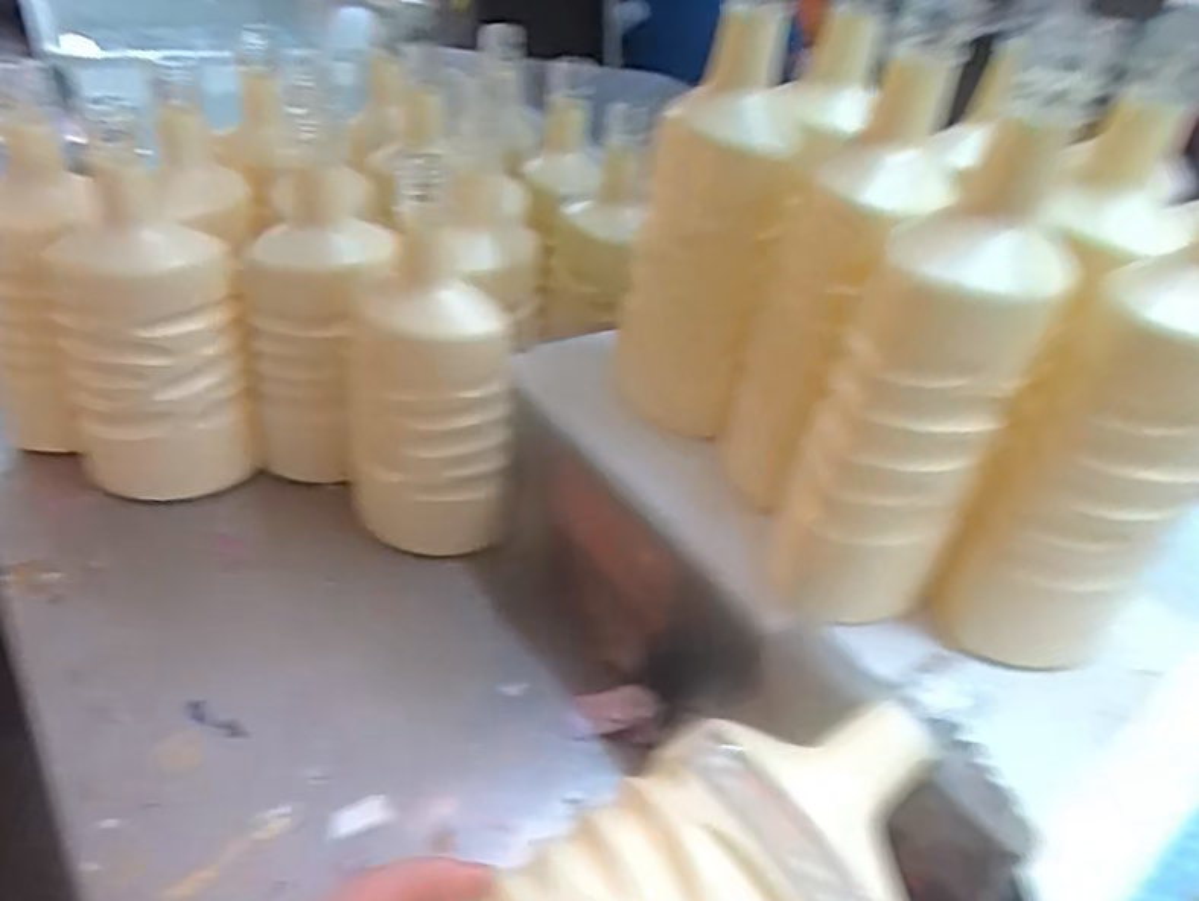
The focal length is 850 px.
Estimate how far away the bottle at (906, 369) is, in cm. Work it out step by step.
Endpoints: (1051, 124), (805, 618)
Actual span ≈ 23.8 cm
Span in pixels = √((1051 − 805)² + (618 − 124)²) = 552 px
Distance = focal length × actual span ÷ span in pixels = 850 × 23.8 ÷ 552 = 36.6 cm
